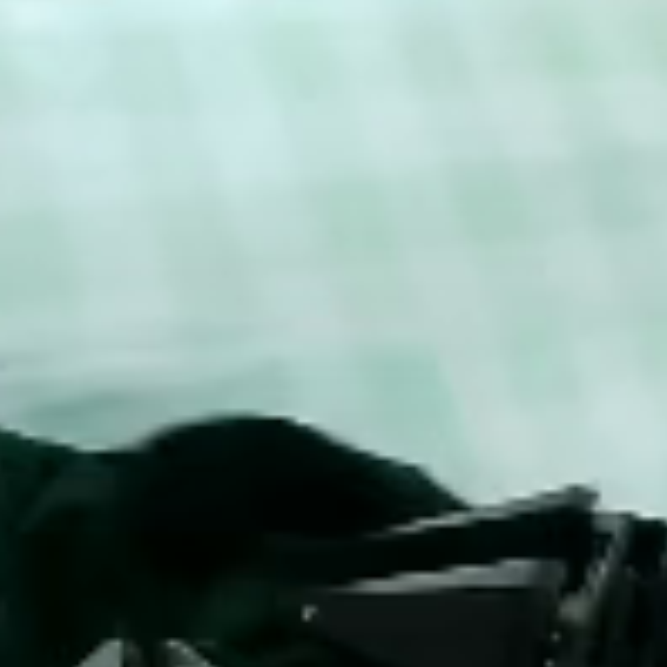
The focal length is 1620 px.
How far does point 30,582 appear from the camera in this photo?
54.4cm

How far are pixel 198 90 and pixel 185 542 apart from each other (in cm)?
21.0

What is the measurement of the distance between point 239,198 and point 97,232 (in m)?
0.069

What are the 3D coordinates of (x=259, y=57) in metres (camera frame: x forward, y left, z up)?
(0.713, 0.033, 0.120)

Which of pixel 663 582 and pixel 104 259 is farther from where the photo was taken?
pixel 104 259

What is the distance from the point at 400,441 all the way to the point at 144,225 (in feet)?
0.451

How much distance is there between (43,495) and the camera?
0.561 m

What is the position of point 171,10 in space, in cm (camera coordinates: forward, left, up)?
(69.8, 6.9, 13.8)

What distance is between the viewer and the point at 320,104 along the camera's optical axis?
72.0cm

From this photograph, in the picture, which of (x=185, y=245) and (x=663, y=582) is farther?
(x=185, y=245)

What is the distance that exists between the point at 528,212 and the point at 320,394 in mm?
156

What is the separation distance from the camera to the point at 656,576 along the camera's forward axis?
46.1cm

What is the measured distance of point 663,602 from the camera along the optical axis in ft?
1.489

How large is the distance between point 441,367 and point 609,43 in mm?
222

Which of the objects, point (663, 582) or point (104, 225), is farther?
point (104, 225)

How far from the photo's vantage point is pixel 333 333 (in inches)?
26.63

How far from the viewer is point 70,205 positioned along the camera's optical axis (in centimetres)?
63.6

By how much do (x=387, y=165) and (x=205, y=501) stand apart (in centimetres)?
20.6

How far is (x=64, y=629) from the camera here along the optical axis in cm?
54.3

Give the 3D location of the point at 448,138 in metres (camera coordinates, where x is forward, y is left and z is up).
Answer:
(0.751, -0.051, 0.088)

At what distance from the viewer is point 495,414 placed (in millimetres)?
703
